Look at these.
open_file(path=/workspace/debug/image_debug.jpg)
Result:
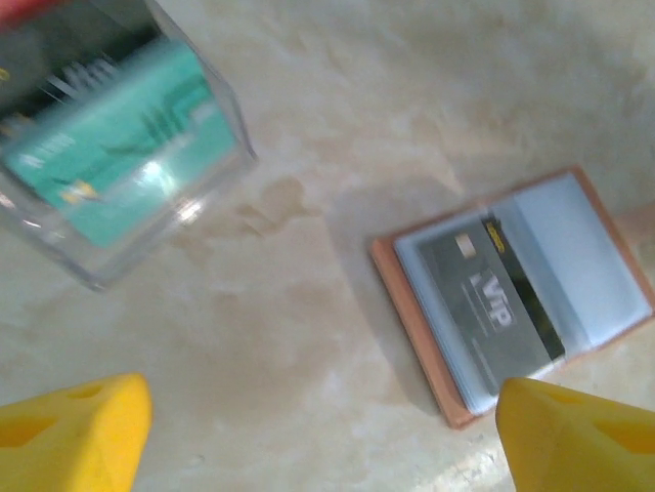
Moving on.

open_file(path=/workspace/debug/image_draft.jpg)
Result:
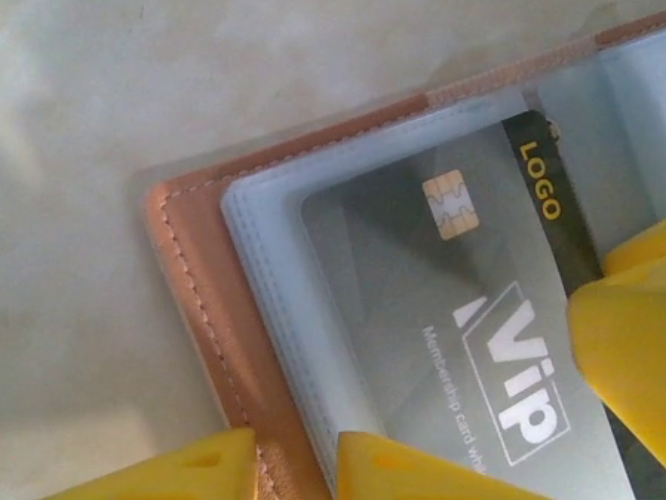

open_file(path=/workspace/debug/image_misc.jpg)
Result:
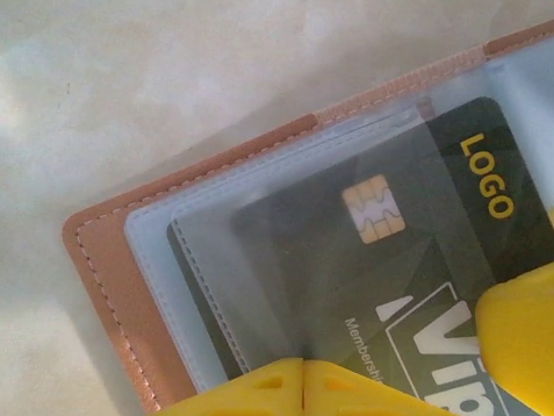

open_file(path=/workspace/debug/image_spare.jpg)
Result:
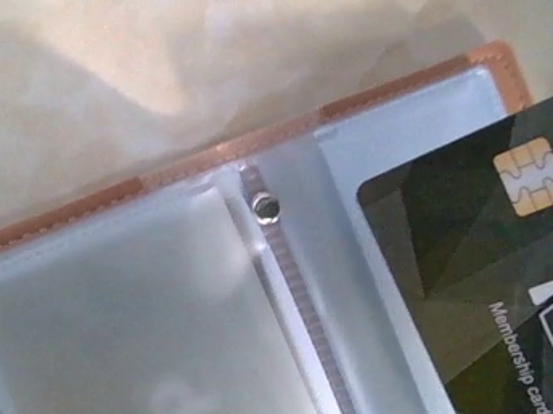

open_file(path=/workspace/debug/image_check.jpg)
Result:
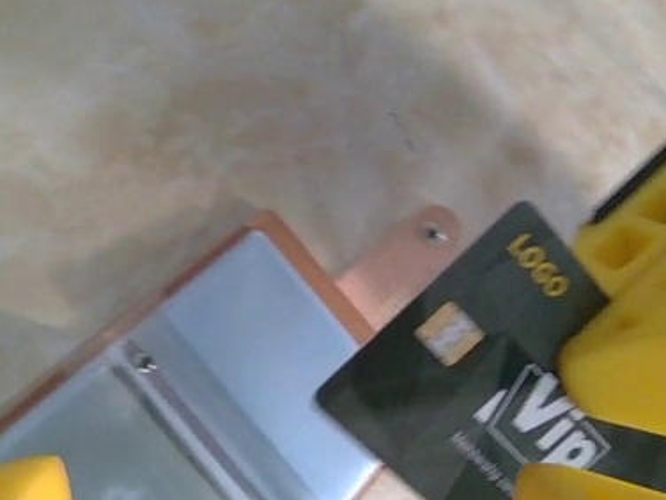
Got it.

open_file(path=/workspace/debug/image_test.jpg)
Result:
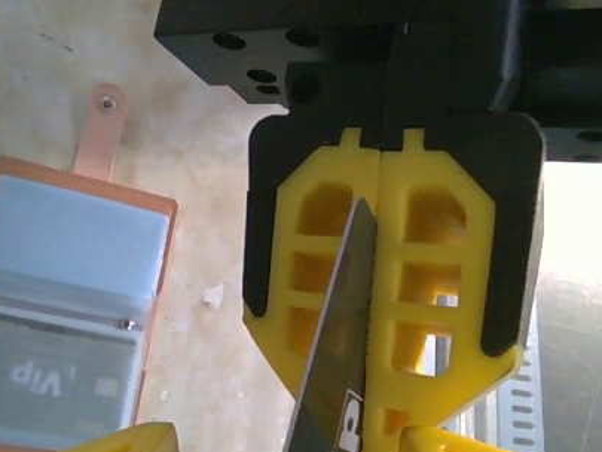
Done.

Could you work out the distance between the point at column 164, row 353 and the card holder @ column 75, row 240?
Around 3.1 inches

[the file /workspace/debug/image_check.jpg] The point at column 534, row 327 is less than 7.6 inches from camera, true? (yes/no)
Yes

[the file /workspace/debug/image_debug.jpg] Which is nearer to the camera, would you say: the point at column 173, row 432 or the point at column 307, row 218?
The point at column 173, row 432

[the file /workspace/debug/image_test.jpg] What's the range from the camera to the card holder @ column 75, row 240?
Around 12.4 inches

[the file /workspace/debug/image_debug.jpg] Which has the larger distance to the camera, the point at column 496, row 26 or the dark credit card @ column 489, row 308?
The point at column 496, row 26

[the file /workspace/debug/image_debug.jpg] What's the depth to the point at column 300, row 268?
Around 8.3 inches

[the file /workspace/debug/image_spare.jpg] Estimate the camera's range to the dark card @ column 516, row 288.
Around 4.3 inches

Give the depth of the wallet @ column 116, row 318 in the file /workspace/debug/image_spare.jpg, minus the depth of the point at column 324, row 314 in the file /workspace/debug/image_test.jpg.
1.0 inches

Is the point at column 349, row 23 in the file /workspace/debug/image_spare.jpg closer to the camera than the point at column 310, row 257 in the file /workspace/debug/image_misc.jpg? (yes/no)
No

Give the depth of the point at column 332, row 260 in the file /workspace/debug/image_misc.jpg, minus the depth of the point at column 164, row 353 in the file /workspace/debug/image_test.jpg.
-9.2 inches

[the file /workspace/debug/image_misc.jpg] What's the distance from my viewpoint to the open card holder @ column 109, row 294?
Around 3.8 inches

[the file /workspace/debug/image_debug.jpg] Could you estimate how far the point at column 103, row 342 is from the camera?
Around 7.2 inches

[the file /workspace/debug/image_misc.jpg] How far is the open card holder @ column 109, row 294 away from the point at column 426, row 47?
Around 3.9 inches

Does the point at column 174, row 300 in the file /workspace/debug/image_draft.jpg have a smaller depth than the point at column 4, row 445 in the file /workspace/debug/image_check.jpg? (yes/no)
Yes

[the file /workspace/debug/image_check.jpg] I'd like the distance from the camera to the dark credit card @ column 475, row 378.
Around 5.3 inches

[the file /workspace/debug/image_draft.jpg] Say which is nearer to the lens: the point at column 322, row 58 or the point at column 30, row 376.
The point at column 30, row 376

